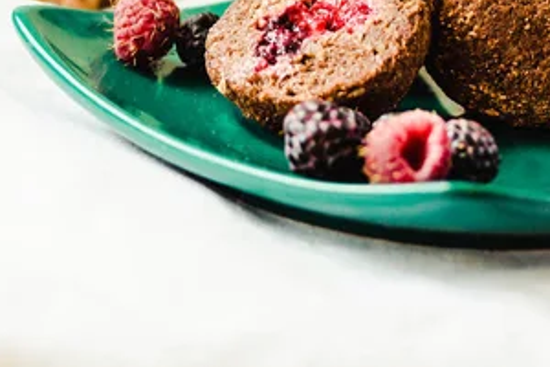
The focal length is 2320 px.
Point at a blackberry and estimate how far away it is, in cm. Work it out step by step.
Pixel: (325, 140)
Opposite edges: (285, 120), (360, 158)
Size in the image = √((360 - 285)² + (158 - 120)²) = 84 px
Real size ≈ 1.6 cm
Distance = focal length × real size / size in the image = 2320 × 1.6 / 84 = 44.2 cm
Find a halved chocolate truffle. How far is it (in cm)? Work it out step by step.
Pixel: (323, 43)
Opposite edges: (208, 72), (429, 15)
Size in the image = √((429 - 208)² + (72 - 15)²) = 228 px
Real size ≈ 4.5 cm
Distance = focal length × real size / size in the image = 2320 × 4.5 / 228 = 45.8 cm
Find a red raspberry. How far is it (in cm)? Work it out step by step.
Pixel: (407, 149)
Opposite edges: (363, 156), (450, 142)
Size in the image = √((450 - 363)² + (156 - 142)²) = 88 px
Real size ≈ 1.6 cm
Distance = focal length × real size / size in the image = 2320 × 1.6 / 88 = 42.2 cm
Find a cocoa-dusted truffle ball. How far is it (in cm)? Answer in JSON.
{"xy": [538, 17], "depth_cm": 45.7}
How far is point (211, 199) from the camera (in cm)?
44.6
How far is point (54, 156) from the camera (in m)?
0.458
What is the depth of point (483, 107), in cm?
46.5
